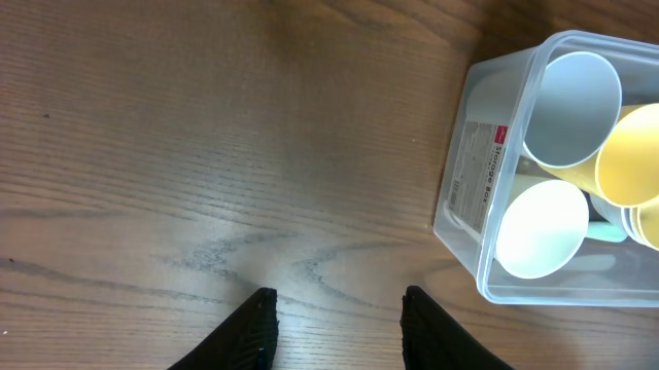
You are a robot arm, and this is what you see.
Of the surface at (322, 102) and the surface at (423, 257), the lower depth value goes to the surface at (322, 102).
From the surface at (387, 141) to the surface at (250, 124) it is 5 inches.
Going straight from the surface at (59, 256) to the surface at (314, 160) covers 9 inches.
